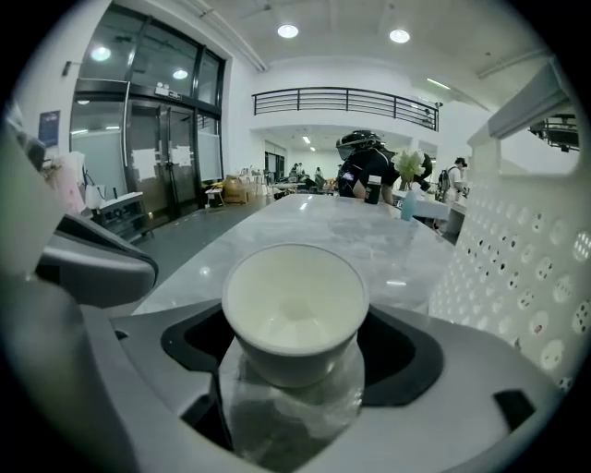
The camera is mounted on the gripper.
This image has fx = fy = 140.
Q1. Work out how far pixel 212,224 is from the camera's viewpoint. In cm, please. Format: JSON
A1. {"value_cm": 232.9}

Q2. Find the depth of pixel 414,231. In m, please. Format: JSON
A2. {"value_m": 0.391}

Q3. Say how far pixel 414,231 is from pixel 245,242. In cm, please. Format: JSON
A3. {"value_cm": 52.4}

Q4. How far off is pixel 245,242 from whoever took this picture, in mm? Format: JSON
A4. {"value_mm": 299}

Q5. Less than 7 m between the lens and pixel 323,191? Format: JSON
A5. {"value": true}

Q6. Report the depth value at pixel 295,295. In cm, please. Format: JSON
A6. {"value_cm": 10.3}

